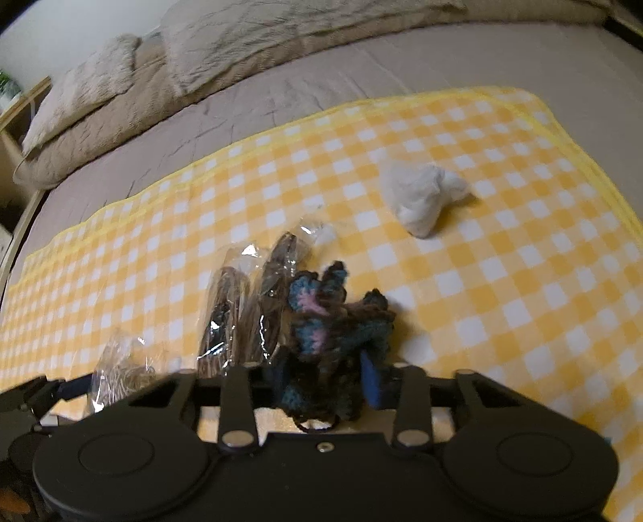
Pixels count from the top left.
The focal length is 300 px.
1. does the spot at pixel (x=526, y=250) sit closer to the lens than the spot at pixel (x=453, y=82) does
Write 1 for yes and 0 for no.
1
2. Let me know whether the spot at pixel (x=240, y=281) is farther from the camera than 20 cm. Write 1 for yes and 0 for no.
1
3. What is the distance between the camera and the spot at pixel (x=322, y=513)?
Approximately 3.7 cm
4. Compute the norm of the vector from the spot at pixel (x=453, y=82) to the spot at pixel (x=420, y=410).
Approximately 43.8 cm
5. Do you think the spot at pixel (x=372, y=326) or the spot at pixel (x=408, y=79) is closer to the camera?
The spot at pixel (x=372, y=326)
6. In this picture, how far from the camera is the spot at pixel (x=420, y=410)?
Approximately 6.7 cm
7. Could you work out the distance between the spot at pixel (x=526, y=250) and the spot at pixel (x=322, y=513)?
Approximately 23.4 cm
